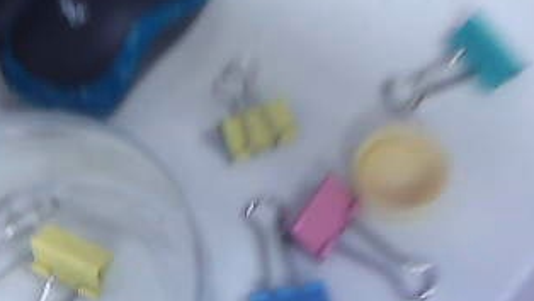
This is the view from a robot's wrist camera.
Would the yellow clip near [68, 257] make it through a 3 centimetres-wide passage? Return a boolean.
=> True
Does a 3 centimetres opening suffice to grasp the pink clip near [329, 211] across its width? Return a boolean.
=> True
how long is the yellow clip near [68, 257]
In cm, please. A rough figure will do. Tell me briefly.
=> 3 centimetres end to end.
